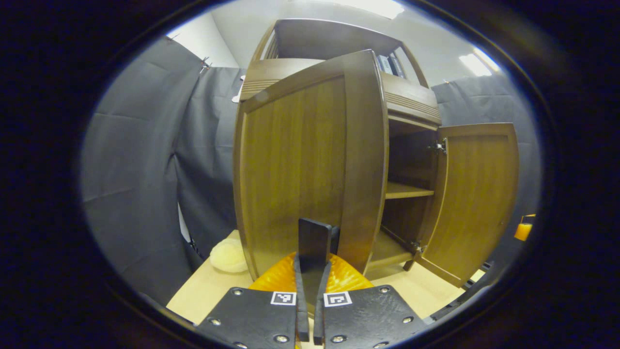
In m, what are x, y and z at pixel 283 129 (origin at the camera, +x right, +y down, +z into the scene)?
(-0.033, -0.069, 0.184)

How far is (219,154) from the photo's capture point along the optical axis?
0.726 metres

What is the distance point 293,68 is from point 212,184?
2.417 ft

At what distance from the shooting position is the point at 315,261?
10.5 centimetres

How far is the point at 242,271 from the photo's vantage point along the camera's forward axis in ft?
1.353

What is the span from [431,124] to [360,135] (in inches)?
14.56

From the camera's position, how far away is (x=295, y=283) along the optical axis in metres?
0.081

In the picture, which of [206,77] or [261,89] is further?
[206,77]

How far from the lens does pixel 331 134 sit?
0.464 ft

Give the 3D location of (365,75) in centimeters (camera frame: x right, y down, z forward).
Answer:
(4.9, -10.2, 10.2)

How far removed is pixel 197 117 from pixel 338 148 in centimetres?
94.8

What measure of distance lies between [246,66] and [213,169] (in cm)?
91.4

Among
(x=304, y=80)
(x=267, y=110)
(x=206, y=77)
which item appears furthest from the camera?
(x=206, y=77)

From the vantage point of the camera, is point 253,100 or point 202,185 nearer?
point 253,100

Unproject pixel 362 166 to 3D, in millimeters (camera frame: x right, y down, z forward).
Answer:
(42, -11, 119)

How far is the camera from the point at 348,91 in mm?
119

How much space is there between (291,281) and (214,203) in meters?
0.822

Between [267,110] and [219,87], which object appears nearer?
[267,110]

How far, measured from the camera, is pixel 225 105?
752 mm

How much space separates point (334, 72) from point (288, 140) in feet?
0.347

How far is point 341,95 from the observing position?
5.07 inches

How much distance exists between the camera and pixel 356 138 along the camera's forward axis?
0.121 m

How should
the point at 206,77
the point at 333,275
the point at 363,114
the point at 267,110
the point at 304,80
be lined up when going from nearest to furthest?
the point at 333,275 → the point at 363,114 → the point at 304,80 → the point at 267,110 → the point at 206,77
